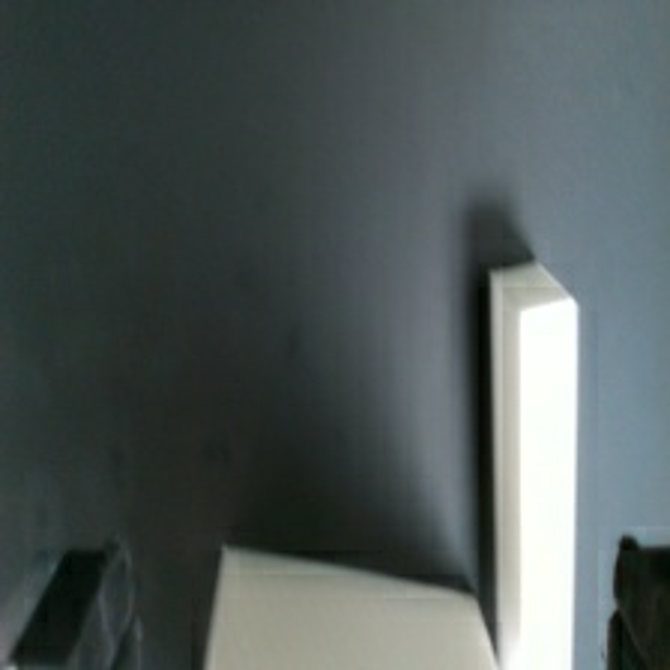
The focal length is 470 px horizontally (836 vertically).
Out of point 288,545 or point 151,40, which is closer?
point 151,40

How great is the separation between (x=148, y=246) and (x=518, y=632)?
0.18m

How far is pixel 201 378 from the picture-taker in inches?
7.83

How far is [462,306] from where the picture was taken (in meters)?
0.20

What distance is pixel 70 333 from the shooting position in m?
0.19

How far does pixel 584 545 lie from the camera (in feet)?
0.74

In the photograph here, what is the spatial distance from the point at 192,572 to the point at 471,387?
13.3 centimetres

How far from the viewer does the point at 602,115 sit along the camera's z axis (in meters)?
0.19

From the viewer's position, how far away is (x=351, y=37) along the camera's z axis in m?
0.18

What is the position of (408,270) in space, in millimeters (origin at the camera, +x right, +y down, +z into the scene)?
(28, -14, 196)

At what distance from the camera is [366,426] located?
207 mm

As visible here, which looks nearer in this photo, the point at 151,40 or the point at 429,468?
the point at 151,40

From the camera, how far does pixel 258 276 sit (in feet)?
0.63

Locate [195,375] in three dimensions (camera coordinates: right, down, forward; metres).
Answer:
(-0.060, 0.011, 0.198)

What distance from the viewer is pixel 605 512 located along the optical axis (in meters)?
0.22

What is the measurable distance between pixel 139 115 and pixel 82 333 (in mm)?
56

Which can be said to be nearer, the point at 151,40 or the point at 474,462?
the point at 151,40

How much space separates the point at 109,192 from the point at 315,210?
7.9 cm

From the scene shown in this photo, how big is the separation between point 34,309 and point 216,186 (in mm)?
79

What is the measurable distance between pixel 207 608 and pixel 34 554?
76 mm

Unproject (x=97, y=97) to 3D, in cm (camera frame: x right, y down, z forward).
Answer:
(-9.0, -4.9, 17.6)
